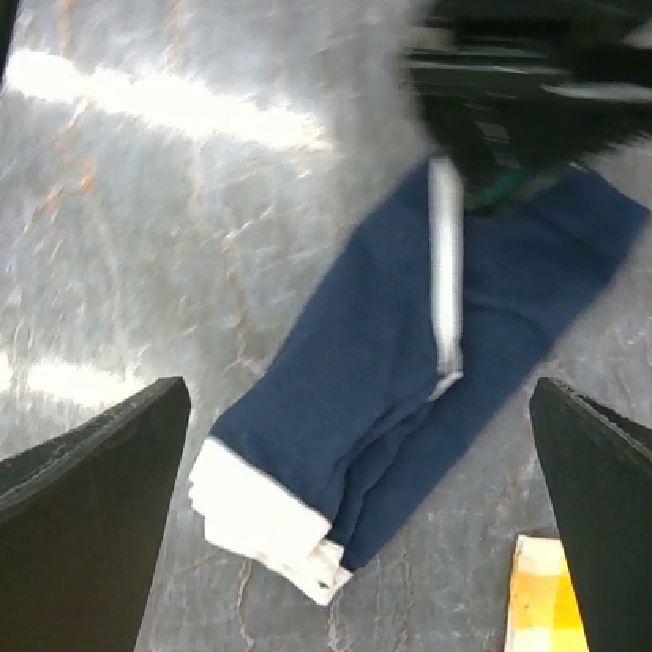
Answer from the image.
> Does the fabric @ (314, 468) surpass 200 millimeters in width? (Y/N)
N.
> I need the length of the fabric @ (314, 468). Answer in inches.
7.5 inches end to end.
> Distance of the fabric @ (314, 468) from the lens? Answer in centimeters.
Around 24.2 centimeters.
